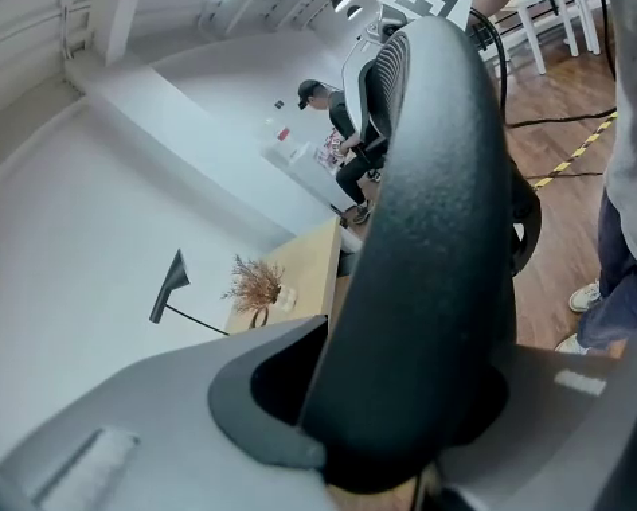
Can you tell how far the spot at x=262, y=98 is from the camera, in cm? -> 218.9
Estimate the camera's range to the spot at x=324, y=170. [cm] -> 192.8
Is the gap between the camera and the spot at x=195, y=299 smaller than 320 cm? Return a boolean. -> true
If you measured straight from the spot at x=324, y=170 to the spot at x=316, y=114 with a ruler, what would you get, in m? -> 1.756
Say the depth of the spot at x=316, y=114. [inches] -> 114.0
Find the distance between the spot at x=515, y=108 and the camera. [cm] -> 98.3
